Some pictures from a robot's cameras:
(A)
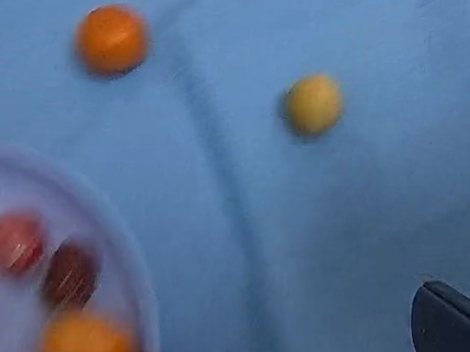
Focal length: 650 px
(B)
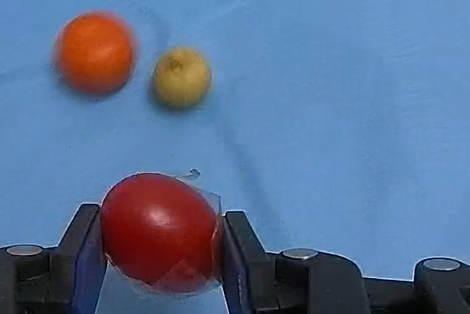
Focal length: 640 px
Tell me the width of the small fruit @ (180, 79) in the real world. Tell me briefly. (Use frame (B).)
The small fruit @ (180, 79) measures 2.6 centimetres across.
